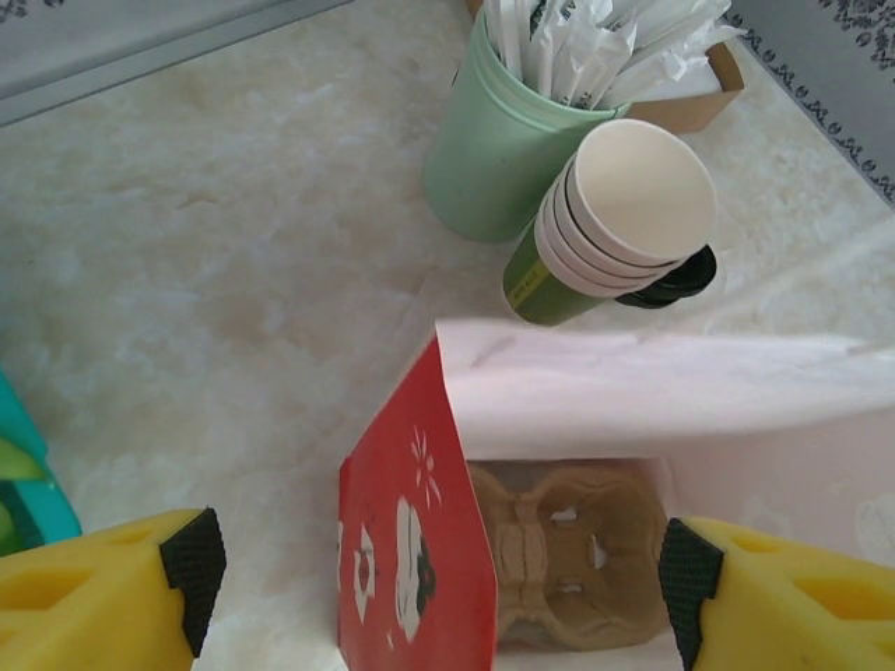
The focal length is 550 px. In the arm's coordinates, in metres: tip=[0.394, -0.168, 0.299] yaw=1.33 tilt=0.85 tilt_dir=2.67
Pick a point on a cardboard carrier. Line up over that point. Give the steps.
Cardboard carrier: at (568, 552)
Where the gripper would land: (329, 547)
Offset right in the picture ≈ 0.159 m
Offset up in the picture ≈ -0.002 m
Picture right, in the arm's axes = (cos(yaw), sin(yaw)) = (cos(1.33), sin(1.33)) = (0.238, 0.971)
Picture up, in the arm's axes = (-sin(yaw), cos(yaw)) = (-0.971, 0.238)
Move = offset right × picture right + offset up × picture up = 0.159 × (0.238, 0.971) + (-0.002) × (-0.971, 0.238) = (0.040, 0.154) m
Target = tip + move = (0.394, -0.168) + (0.040, 0.154) = (0.434, -0.014) m
Distance to move = √(0.040² + 0.154²) = 0.159 m
Lined up before moving (within 0.02 m)? 0.159 ≥ 0.02, so no
